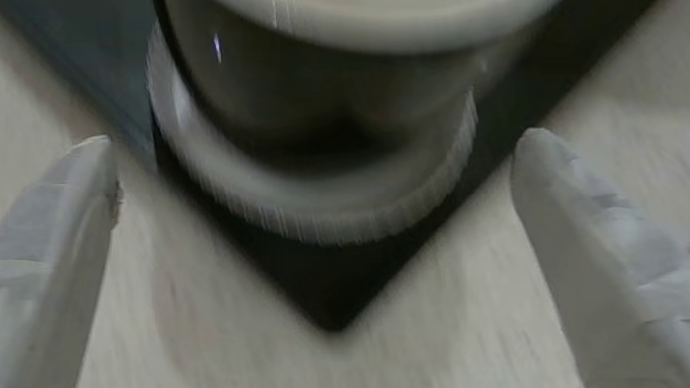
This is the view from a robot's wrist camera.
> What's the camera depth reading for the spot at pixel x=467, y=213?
228 millimeters
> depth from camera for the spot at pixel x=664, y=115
258 millimeters
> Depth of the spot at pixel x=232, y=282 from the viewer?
206 millimeters
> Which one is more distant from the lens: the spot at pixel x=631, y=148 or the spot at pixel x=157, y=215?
The spot at pixel x=631, y=148
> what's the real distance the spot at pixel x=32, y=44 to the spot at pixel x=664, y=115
235 millimeters
